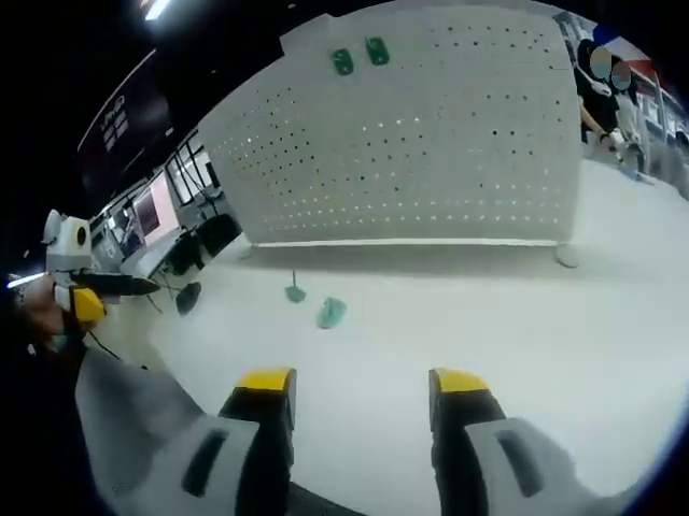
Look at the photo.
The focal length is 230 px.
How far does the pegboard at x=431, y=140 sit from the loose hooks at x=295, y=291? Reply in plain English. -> It comes to 306 mm.
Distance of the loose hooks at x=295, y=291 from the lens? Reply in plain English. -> Around 357 mm.
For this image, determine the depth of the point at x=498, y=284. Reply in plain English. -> I'd estimate 262 mm.
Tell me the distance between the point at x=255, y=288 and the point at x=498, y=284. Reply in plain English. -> Somewhere around 414 mm.
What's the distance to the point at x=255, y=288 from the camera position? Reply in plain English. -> Looks like 410 mm.
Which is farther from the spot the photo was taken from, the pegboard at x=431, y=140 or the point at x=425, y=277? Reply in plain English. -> The more distant is the point at x=425, y=277.
